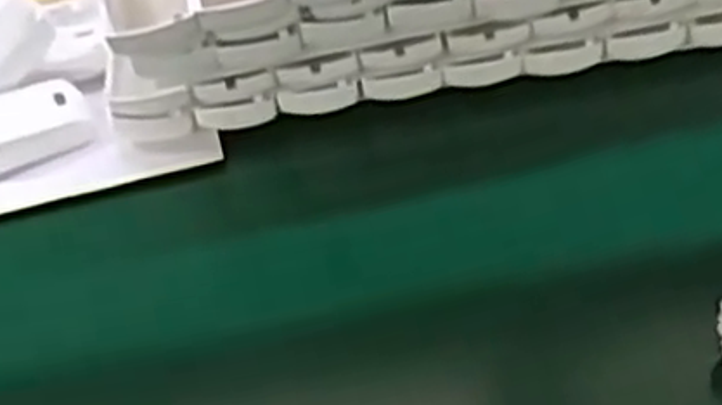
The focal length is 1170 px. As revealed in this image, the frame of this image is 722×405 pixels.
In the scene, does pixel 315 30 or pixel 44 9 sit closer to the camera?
pixel 315 30

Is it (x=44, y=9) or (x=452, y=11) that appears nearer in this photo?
(x=452, y=11)

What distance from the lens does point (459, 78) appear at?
560mm

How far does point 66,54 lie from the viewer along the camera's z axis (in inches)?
23.28

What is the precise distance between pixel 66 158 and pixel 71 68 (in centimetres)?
5.3

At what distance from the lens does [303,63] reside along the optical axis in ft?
1.759

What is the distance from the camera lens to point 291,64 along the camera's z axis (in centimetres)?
53.4

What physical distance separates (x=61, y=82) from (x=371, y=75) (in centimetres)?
15.8

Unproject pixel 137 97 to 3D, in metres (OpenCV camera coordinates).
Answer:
(-0.104, -0.049, 0.543)

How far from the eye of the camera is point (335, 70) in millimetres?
544

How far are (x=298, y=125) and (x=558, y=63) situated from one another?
130 mm

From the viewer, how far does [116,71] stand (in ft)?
1.771

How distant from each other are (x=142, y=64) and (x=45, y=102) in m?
0.070

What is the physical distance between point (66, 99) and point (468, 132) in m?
0.198

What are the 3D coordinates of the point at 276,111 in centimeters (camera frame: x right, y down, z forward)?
(-4.0, -4.3, 55.6)

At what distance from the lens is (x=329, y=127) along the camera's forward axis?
570 mm

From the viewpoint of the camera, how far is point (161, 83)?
538 mm

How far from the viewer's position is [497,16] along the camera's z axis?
0.529 metres

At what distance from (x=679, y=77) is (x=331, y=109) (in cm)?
17.1

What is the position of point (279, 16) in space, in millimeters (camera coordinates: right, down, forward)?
(-35, -80, 499)
